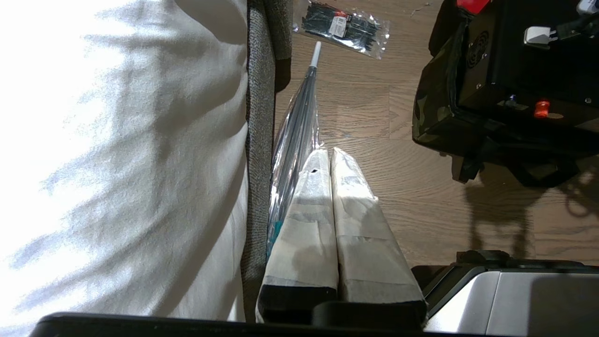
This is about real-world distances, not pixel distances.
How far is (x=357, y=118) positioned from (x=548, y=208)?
476 millimetres

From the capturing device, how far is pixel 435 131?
2.083ft

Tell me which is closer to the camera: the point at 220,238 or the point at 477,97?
the point at 220,238

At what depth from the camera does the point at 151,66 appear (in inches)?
6.57

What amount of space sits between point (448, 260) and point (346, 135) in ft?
1.19

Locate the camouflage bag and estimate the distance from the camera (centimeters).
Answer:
[438,107], 59.9 centimeters

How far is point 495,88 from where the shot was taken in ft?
1.58

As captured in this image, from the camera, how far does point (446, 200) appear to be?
2.248ft

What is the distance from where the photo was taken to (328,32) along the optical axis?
749mm

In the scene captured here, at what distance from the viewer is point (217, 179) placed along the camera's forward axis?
10.02 inches

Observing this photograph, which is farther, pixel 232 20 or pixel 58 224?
pixel 232 20

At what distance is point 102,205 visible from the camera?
14.0cm

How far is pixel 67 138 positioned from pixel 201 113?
0.348ft

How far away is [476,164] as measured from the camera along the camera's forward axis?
2.086 ft

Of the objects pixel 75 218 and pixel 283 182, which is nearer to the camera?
pixel 75 218

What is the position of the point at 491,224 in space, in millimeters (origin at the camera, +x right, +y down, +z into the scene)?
(436, 114, 673)

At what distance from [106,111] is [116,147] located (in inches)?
0.69

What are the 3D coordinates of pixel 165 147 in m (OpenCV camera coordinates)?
(-0.080, -0.016, 0.182)
